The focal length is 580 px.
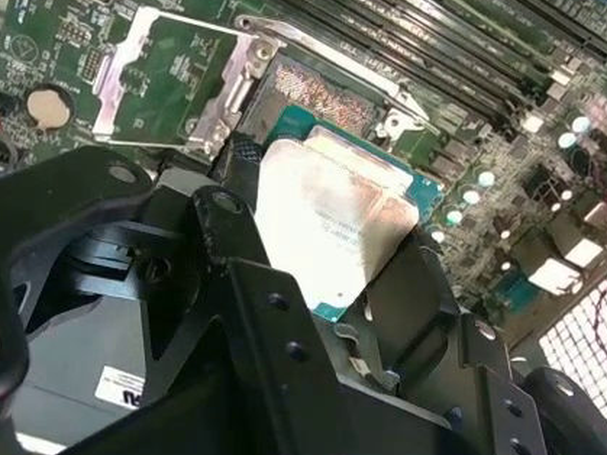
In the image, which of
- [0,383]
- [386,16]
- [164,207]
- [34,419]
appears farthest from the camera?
[386,16]

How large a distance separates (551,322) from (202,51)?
0.23 m

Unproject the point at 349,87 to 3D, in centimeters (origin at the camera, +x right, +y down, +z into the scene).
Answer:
(2.1, -6.5, 27.0)

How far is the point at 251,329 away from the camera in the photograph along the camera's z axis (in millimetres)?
78

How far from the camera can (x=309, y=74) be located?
0.869 ft

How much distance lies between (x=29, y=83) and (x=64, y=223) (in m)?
0.22

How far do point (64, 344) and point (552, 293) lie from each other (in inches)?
9.80

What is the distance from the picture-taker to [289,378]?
7.2cm

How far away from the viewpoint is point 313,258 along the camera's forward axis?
0.15m

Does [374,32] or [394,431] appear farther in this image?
[374,32]

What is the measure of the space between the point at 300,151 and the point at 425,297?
4.4 centimetres

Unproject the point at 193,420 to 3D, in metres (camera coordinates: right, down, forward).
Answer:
(-0.013, 0.024, 0.069)

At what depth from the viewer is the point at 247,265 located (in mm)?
90

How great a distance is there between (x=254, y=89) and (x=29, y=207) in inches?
7.73

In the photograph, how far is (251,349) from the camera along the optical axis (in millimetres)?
75

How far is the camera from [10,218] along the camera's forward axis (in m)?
0.08

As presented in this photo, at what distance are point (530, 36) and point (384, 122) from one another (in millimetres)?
73

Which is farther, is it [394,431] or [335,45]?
[335,45]

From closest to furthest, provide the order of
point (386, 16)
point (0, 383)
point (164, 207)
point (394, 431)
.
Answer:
point (0, 383), point (394, 431), point (164, 207), point (386, 16)

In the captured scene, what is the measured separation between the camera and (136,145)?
0.29 meters

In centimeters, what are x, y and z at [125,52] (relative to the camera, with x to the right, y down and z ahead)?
(-6.7, -6.6, 21.7)

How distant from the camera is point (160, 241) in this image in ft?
0.34

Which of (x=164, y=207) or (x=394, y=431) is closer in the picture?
(x=394, y=431)
